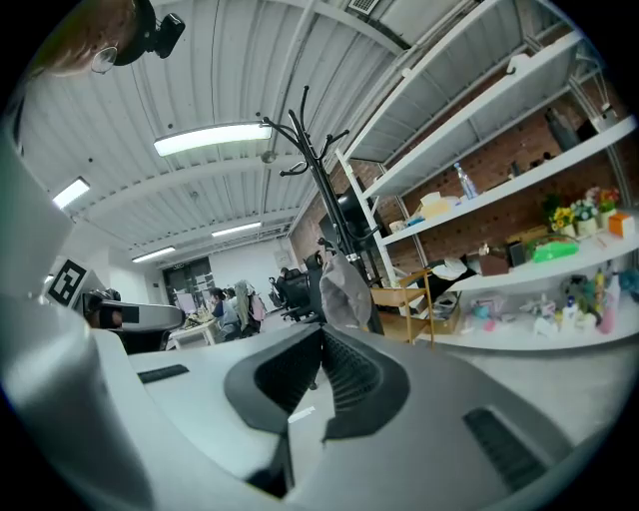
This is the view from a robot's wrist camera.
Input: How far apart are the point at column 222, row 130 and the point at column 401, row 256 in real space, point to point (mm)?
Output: Approx. 2360 mm
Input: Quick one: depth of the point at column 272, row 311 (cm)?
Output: Approx. 446 cm
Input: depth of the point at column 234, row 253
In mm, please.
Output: Approx. 4504 mm
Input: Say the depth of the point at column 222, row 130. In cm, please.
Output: Approx. 103 cm
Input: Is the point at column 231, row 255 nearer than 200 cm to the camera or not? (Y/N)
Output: N
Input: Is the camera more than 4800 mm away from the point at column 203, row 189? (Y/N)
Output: N
